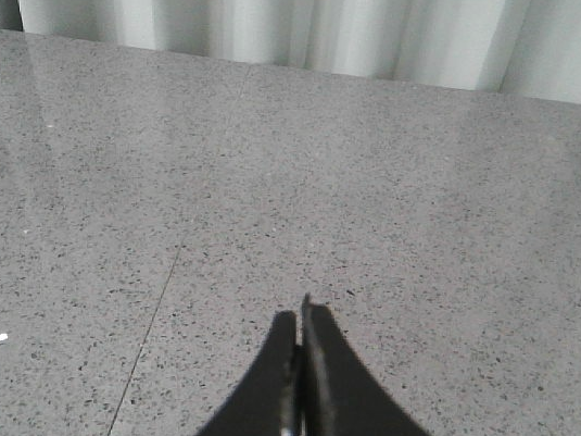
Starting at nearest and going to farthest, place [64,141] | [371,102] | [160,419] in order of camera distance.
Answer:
1. [160,419]
2. [64,141]
3. [371,102]

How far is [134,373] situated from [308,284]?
0.413 feet

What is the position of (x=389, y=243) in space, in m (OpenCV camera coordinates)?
(0.076, 0.019, 0.410)

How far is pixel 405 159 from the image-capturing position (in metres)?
0.51

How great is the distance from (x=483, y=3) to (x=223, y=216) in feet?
1.32

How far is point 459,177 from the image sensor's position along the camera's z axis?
1.613ft

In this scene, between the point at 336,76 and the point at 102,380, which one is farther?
the point at 336,76

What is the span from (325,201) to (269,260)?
86 millimetres

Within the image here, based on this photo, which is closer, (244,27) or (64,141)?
(64,141)

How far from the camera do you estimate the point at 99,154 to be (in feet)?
1.51

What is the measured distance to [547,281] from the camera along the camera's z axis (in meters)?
0.40

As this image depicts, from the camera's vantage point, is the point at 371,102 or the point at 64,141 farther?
the point at 371,102

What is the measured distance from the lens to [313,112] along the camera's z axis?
560 millimetres

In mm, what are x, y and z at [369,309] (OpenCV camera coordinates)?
(52, 60, 356)

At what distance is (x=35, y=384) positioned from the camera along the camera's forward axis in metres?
0.29

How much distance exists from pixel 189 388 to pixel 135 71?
408 mm

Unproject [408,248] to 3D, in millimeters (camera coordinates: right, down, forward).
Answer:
(90, 23, 407)

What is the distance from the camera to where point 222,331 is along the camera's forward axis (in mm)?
330

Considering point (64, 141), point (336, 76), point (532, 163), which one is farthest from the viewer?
point (336, 76)

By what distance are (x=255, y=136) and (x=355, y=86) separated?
6.77 inches

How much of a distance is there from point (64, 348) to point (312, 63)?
1.569 feet

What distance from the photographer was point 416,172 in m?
0.49

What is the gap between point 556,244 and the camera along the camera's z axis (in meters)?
0.43
